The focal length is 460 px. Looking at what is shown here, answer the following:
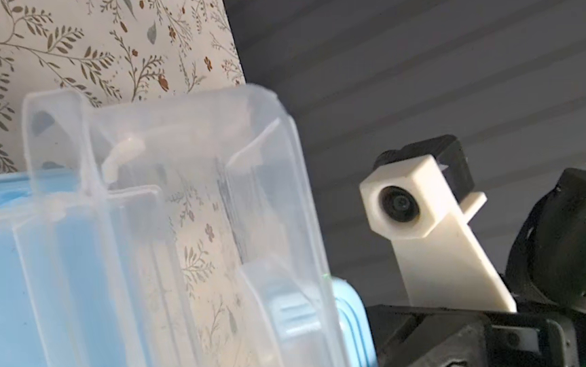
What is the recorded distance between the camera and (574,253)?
0.27 metres

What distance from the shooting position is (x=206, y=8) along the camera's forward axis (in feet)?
1.99

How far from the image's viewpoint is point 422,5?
0.66 meters

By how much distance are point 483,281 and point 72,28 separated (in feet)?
1.10

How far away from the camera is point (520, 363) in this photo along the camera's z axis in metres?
0.21

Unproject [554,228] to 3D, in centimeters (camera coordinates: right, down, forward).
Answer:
(13.6, 2.5, 27.9)

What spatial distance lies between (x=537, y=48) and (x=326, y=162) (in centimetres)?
27.6

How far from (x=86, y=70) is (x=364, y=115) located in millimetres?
424

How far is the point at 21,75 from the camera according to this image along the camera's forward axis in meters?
0.29

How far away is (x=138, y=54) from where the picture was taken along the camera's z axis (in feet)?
1.42

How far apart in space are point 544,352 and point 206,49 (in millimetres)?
479

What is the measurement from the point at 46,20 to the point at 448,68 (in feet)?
1.63

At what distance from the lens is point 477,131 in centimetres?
64.6

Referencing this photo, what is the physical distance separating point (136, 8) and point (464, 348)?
404 mm

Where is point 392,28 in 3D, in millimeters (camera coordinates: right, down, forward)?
(122, -190, 672)

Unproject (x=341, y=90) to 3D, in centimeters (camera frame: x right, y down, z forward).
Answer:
(6.0, -12.1, 69.9)

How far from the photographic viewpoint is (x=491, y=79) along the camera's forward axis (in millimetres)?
638

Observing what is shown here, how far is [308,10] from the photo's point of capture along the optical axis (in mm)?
708
